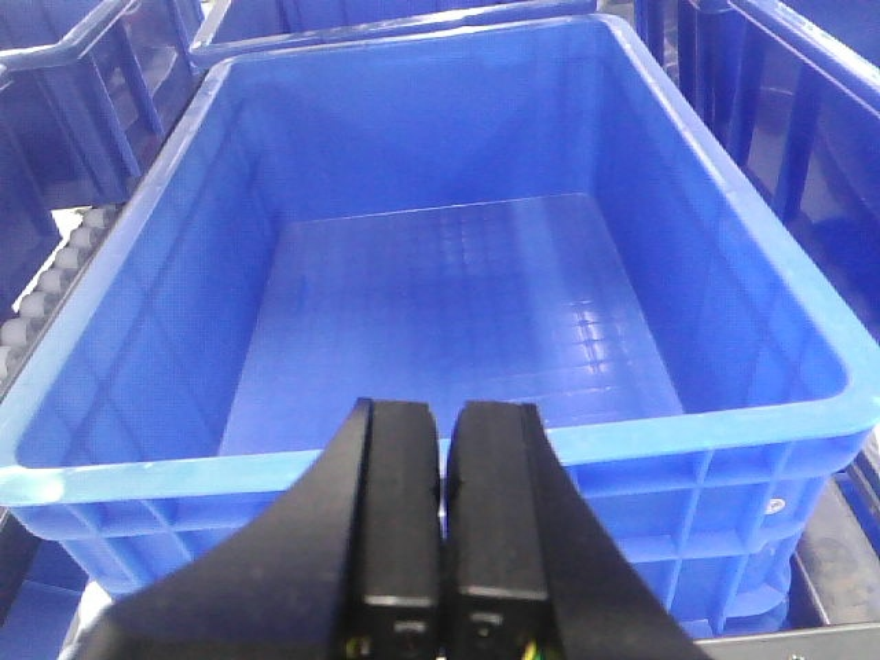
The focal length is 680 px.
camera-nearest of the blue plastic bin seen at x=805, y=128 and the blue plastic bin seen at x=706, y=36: the blue plastic bin seen at x=805, y=128
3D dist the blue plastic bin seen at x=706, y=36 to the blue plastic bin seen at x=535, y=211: 8.5 inches
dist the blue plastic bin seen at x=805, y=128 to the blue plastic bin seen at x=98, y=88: 25.1 inches
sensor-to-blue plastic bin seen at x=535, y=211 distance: 24.1 inches
